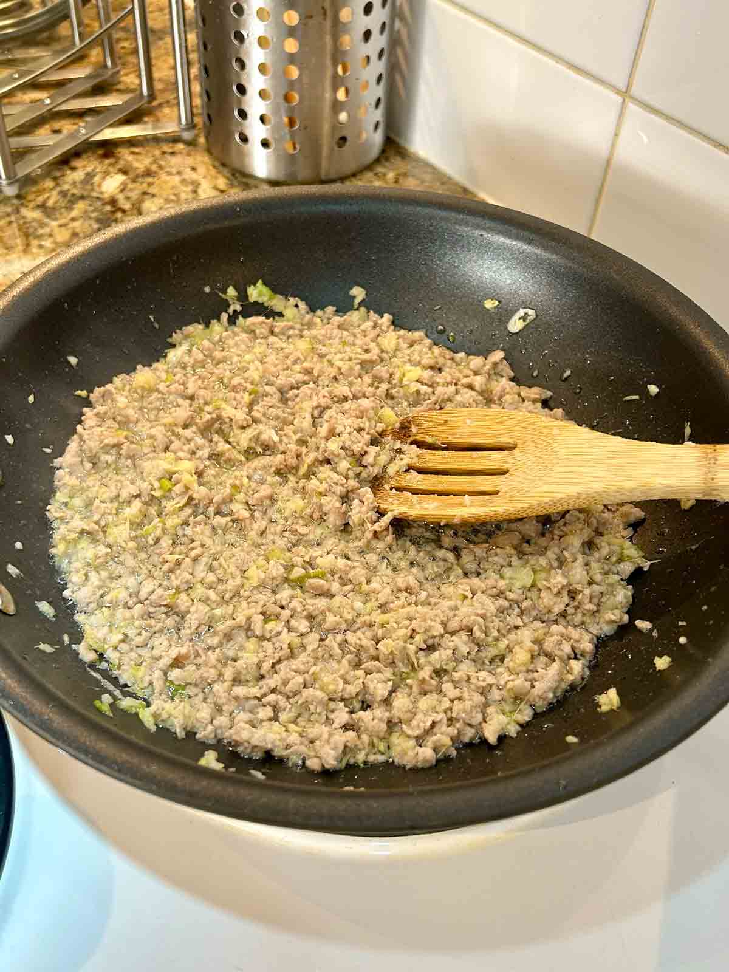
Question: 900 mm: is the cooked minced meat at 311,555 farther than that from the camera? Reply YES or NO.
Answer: NO

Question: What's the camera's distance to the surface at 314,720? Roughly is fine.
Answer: 45 cm

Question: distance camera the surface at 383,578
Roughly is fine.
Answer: 49 cm

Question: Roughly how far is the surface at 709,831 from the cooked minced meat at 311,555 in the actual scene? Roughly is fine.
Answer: 16 cm

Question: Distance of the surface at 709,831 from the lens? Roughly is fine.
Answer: 45 cm

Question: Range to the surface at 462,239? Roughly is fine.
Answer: 55 cm

